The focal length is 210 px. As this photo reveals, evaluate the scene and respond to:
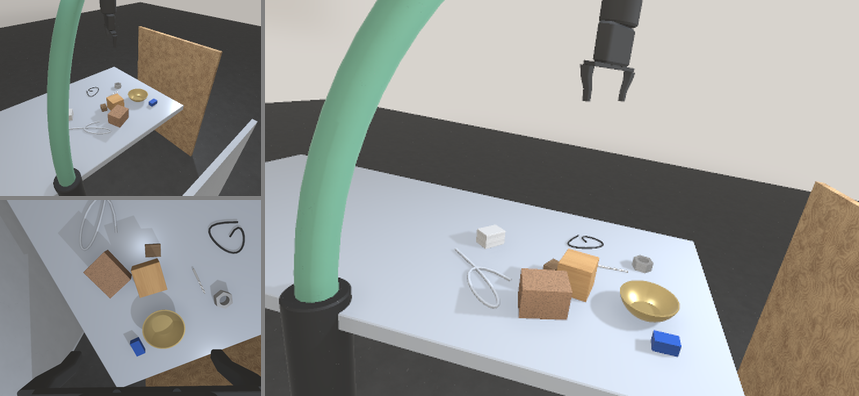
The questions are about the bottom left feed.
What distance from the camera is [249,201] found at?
442mm

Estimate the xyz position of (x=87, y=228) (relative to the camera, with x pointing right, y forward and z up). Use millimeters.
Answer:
(-97, 480, 156)

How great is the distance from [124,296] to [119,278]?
8.1cm

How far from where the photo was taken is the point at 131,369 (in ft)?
1.930

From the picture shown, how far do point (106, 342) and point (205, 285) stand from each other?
11.62 inches

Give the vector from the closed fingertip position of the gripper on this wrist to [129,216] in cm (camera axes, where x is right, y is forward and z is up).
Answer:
(-1.5, 29.4, 22.8)

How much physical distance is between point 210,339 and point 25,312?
691mm

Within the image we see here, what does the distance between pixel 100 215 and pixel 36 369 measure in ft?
1.967

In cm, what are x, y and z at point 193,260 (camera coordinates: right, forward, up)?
(14.9, 48.8, 8.9)

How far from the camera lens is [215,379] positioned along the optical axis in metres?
0.782

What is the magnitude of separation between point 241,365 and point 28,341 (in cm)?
80.7

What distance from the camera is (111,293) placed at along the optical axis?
1.526ft

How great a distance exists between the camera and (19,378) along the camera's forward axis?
697 millimetres

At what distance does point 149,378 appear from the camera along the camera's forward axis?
3.166ft

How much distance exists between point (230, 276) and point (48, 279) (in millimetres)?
907

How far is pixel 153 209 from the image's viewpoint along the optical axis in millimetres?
459

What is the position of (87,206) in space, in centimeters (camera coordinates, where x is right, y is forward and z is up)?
(-9.2, 46.5, 20.0)

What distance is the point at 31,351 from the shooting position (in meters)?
0.793

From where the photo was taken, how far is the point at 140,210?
0.462 meters
